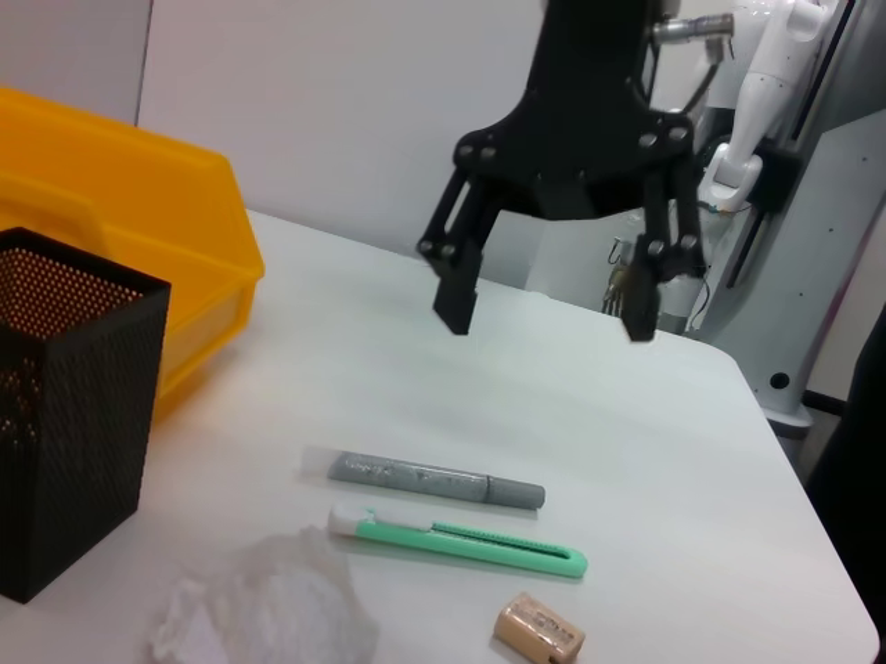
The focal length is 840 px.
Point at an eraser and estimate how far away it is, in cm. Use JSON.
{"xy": [539, 628], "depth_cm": 35.1}
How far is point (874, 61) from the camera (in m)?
1.771
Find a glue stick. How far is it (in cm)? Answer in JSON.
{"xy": [436, 480], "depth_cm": 43.8}
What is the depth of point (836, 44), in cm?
179.0
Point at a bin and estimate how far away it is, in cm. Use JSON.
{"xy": [125, 222], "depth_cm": 50.2}
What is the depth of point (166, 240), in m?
0.502
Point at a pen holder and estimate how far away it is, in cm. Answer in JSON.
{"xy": [69, 415], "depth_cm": 29.4}
